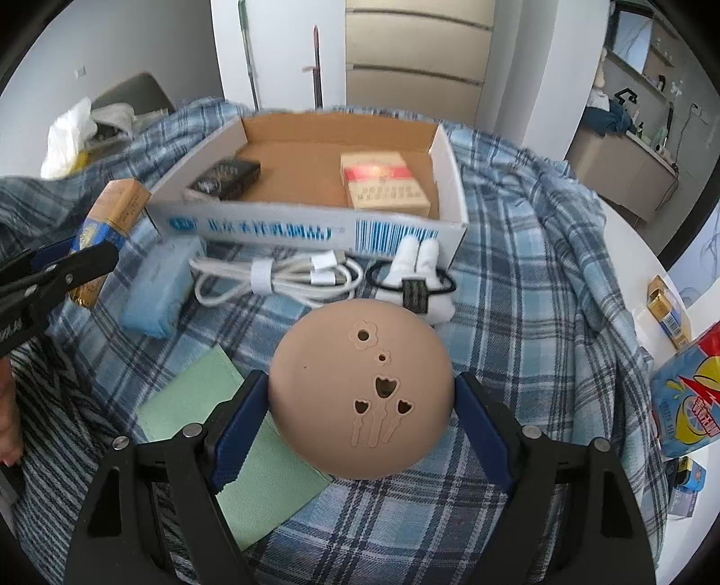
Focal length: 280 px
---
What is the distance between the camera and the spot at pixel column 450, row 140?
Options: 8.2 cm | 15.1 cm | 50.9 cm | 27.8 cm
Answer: 27.8 cm
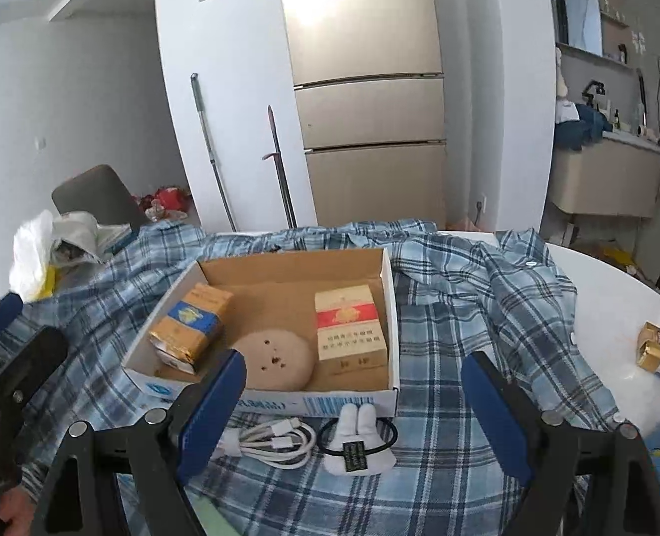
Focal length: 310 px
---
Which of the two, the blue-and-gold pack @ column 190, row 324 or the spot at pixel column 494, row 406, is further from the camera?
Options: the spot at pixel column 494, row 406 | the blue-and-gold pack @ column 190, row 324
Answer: the blue-and-gold pack @ column 190, row 324
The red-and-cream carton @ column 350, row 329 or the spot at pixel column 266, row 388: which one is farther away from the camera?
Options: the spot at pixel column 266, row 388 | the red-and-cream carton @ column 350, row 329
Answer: the red-and-cream carton @ column 350, row 329
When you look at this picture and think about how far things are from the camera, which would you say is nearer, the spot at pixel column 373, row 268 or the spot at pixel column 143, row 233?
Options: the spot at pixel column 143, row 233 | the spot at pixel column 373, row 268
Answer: the spot at pixel column 373, row 268
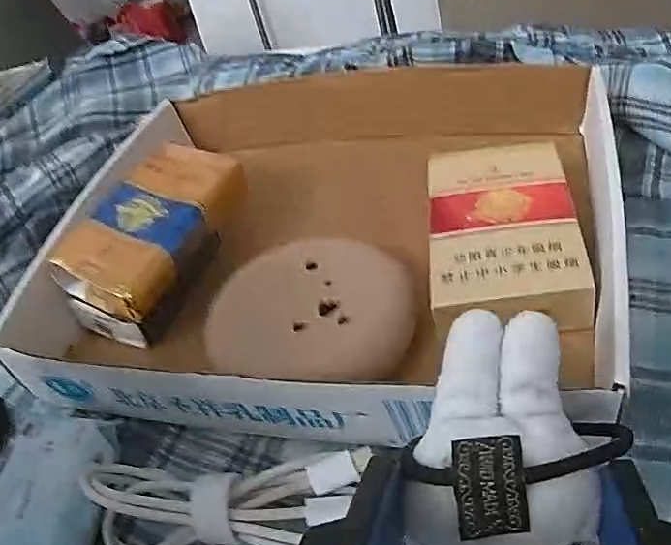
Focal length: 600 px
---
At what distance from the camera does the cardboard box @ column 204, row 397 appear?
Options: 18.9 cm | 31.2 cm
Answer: 18.9 cm
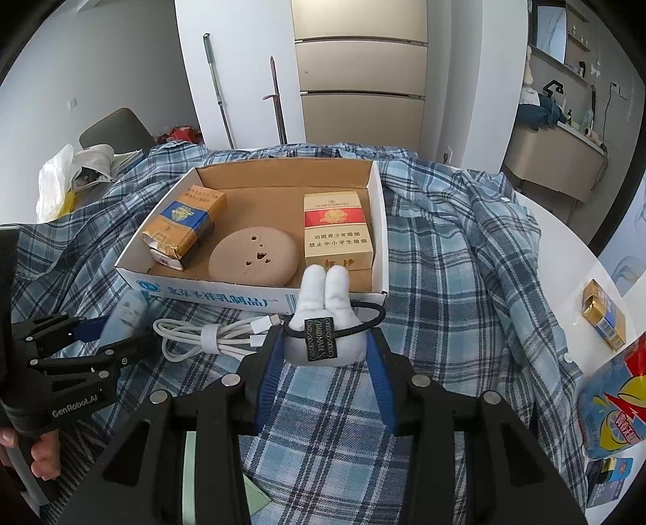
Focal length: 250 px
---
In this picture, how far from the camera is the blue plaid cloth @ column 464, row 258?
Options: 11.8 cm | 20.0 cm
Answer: 20.0 cm
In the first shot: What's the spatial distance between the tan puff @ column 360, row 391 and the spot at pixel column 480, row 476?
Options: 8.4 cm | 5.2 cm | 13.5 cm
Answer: 8.4 cm
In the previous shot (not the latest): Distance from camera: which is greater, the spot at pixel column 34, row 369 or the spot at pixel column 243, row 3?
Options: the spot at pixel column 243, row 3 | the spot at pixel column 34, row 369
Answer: the spot at pixel column 243, row 3
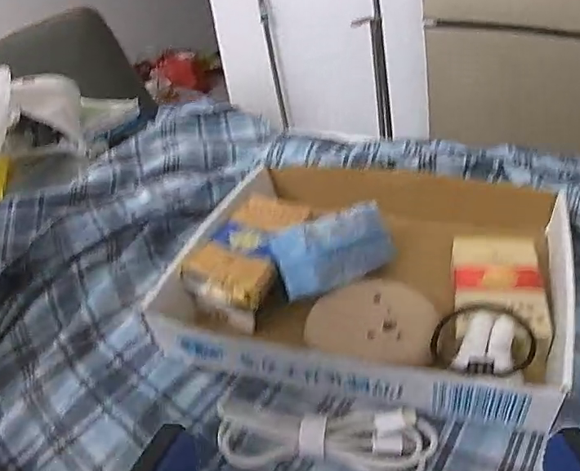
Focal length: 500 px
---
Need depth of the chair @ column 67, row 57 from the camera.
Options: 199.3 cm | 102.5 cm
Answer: 102.5 cm
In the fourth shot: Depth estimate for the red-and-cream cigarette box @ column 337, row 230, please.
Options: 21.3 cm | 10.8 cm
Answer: 21.3 cm
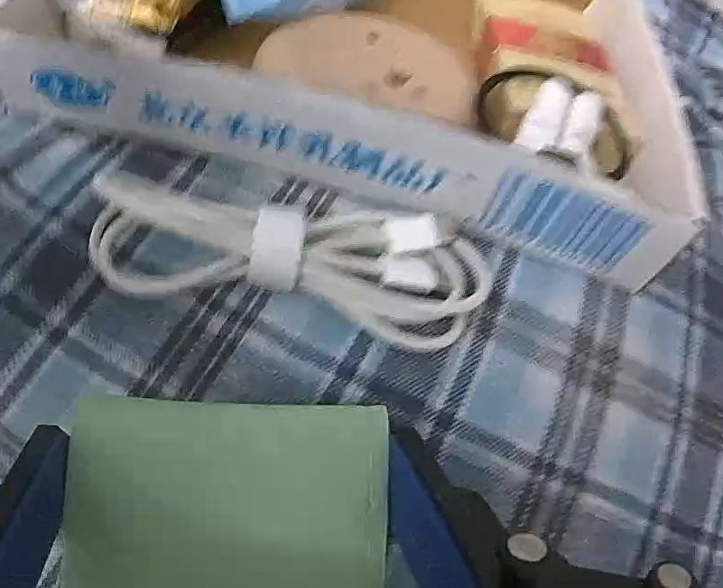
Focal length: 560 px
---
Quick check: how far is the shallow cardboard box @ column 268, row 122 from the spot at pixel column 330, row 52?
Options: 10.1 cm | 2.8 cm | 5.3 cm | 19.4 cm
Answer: 5.3 cm
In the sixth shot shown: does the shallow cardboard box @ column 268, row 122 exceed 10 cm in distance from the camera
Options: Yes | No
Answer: Yes
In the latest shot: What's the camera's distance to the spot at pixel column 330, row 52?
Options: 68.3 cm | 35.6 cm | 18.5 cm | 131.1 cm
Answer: 18.5 cm
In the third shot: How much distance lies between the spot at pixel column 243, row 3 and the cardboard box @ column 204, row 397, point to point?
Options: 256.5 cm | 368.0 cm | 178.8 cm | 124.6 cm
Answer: 178.8 cm
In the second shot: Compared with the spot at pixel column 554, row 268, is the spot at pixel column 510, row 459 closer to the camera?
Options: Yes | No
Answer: Yes
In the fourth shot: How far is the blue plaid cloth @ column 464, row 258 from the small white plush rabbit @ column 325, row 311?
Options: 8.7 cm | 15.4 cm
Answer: 15.4 cm
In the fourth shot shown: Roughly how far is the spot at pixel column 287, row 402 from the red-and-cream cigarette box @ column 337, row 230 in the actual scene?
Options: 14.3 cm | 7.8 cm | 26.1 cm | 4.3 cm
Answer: 14.3 cm
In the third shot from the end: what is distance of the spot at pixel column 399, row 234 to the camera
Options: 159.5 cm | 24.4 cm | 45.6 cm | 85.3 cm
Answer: 24.4 cm
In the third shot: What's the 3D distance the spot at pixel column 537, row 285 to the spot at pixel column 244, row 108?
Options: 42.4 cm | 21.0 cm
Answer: 21.0 cm
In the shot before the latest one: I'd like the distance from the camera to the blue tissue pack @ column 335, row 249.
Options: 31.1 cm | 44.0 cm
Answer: 31.1 cm
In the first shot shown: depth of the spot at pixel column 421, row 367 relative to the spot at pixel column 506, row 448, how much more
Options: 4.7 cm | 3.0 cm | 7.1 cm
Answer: 4.7 cm
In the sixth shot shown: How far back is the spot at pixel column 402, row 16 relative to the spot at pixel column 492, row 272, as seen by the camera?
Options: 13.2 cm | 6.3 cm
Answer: 6.3 cm
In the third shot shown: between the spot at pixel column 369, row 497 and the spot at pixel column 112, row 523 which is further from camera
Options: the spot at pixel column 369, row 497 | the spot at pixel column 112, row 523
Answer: the spot at pixel column 112, row 523
